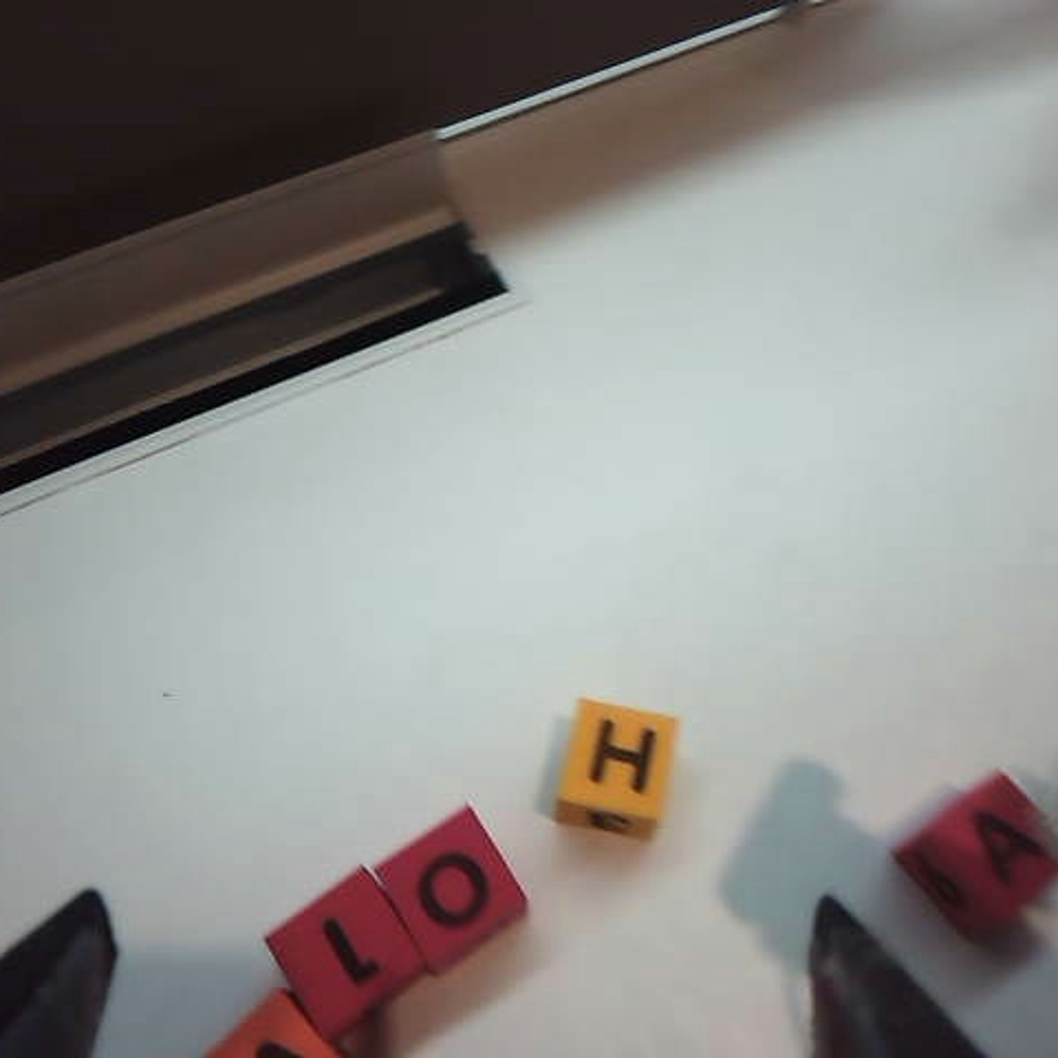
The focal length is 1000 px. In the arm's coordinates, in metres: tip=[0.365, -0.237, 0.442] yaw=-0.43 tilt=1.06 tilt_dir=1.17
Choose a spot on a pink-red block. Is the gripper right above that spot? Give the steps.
Pink-red block: pixel (981, 860)
Spot straight below the gripper: below the image
Offset right in the image ~ 0.188 m
Offset up in the image ~ 0.097 m
Image right, in the arm's axes = (cos(yaw), sin(yaw)) = (cos(-0.43), sin(-0.43)) = (0.909, -0.417)
Image up, in the arm's axes = (-sin(yaw), cos(yaw)) = (0.417, 0.909)
Move = offset right * image right + offset up * image up = 0.188 * (0.909, -0.417) + 0.097 * (0.417, 0.909) = (0.211, 0.010) m
New position = tip + move = (0.365, -0.237) + (0.211, 0.010) = (0.576, -0.227) m
Distance to move = sqrt(0.211**2 + 0.010**2) = 0.211 m
Lined up (within 0.02 m)? 0.211 >= 0.02, so no
